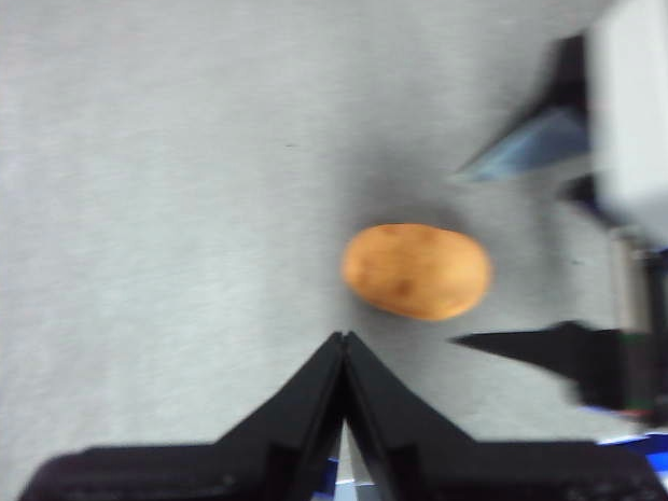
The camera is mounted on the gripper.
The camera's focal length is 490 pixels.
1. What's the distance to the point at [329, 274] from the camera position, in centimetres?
about 37.0 cm
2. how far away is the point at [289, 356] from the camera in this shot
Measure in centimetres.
about 36.0 cm
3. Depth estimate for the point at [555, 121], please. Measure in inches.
about 8.9 in
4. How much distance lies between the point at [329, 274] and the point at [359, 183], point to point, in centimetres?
about 7.6 cm
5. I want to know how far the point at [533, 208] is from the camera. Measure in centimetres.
about 35.3 cm
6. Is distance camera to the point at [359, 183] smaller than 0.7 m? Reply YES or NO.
YES
